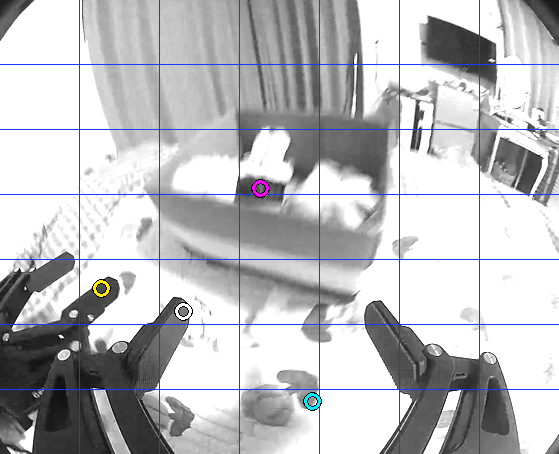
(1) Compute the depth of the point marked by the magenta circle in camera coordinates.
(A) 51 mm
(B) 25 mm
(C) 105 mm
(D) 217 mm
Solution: D
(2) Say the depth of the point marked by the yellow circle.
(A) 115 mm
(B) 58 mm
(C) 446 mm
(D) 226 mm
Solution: A
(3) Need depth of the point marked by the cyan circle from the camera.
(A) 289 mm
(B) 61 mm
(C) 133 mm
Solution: C
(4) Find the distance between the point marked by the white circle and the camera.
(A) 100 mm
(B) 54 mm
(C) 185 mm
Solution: A
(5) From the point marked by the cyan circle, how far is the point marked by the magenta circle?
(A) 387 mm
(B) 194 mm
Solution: B
